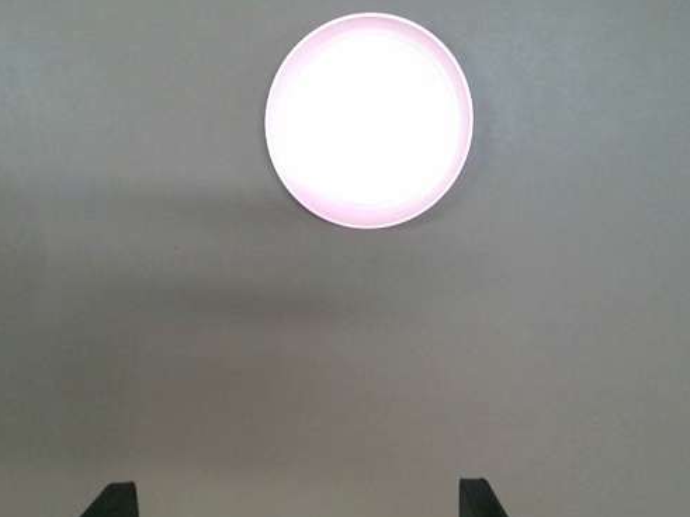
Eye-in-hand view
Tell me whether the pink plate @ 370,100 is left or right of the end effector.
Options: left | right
right
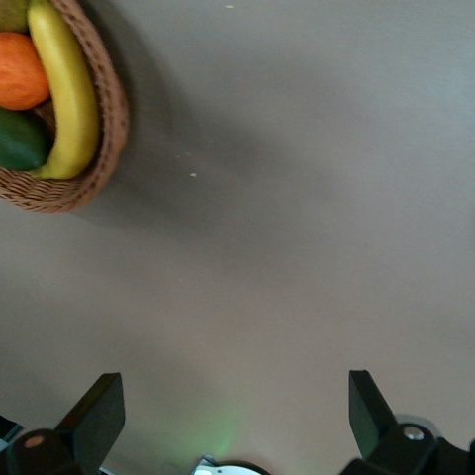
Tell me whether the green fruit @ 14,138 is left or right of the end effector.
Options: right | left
left
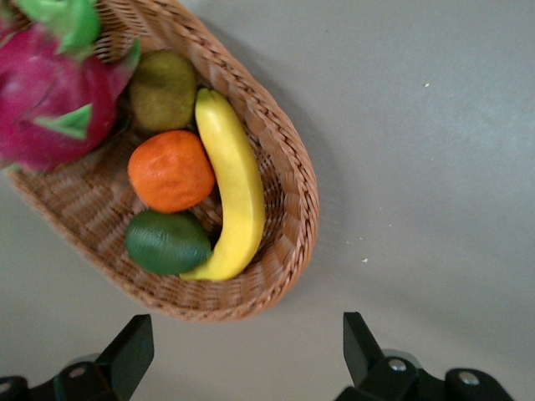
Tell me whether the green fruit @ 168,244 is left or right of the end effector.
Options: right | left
left
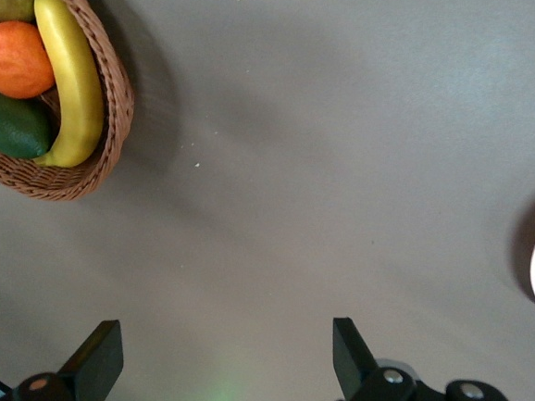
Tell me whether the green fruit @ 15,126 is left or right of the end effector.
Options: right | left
left
